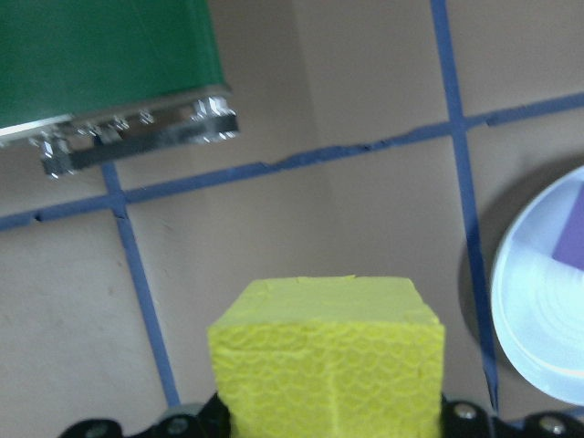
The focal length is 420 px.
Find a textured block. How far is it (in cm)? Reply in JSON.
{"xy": [327, 358], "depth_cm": 11.8}
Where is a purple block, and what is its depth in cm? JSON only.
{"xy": [568, 251], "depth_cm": 30.8}
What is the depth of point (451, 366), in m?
0.327
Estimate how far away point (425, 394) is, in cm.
11.6
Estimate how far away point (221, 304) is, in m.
0.315
